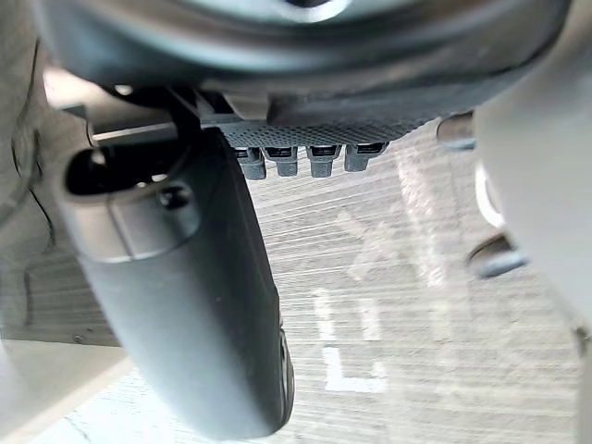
Q: What's the distance to pixel <216, 344> from the camera position?
A: 0.064m
Q: Please tell me the depth of pixel <317, 300> as seen from the camera.
A: 0.732m
Q: What's the depth of pixel <88, 201> in this frame?
A: 0.045m
Q: How far off is pixel <151, 431> from whoever took this picture?
A: 1.146m
Q: Judging from the image, how far is pixel <151, 431> from pixel <317, 300>?
A: 1.022m
